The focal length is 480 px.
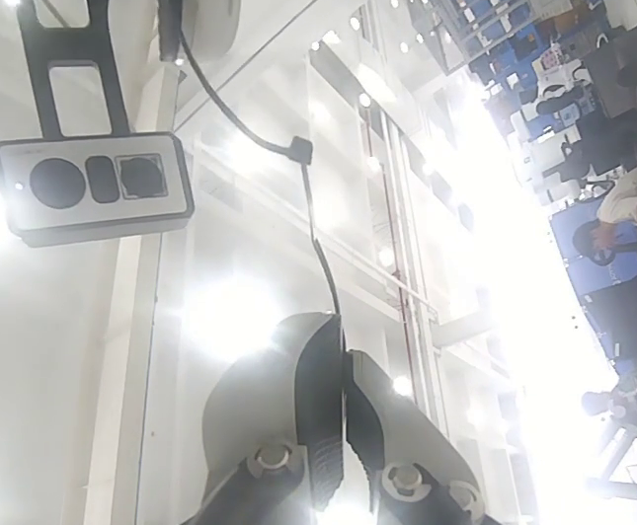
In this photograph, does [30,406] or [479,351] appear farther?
[479,351]

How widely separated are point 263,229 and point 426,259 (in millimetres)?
2143

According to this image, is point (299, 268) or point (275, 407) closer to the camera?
point (275, 407)

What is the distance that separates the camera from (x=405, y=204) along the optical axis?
6619 millimetres

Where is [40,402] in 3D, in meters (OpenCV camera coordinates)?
(-2.228, 1.095, 3.704)

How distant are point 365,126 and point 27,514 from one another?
6178 millimetres

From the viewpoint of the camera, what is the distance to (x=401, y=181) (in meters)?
6.764

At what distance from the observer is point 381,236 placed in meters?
6.551

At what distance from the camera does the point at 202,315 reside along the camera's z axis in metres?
4.821

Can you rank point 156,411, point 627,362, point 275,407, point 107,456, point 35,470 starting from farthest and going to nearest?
point 156,411 > point 107,456 > point 35,470 > point 627,362 > point 275,407

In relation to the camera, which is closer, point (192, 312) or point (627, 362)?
point (627, 362)

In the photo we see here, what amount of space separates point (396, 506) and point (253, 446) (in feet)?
0.097

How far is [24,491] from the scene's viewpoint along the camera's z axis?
3346 millimetres

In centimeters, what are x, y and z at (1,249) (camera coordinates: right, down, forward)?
(-257.9, -11.0, 400.2)

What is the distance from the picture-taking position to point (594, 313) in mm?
2995

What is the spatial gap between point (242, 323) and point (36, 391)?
2.019m

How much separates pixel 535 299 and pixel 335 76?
4.289m

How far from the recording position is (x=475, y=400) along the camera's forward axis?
5492mm

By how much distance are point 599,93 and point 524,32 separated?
2207 mm

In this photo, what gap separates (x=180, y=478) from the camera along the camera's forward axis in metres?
3.954

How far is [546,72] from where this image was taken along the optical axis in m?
5.661

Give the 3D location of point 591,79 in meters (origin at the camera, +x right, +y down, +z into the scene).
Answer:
(2.232, -1.502, 4.036)

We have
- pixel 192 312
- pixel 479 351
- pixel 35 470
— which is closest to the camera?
pixel 35 470
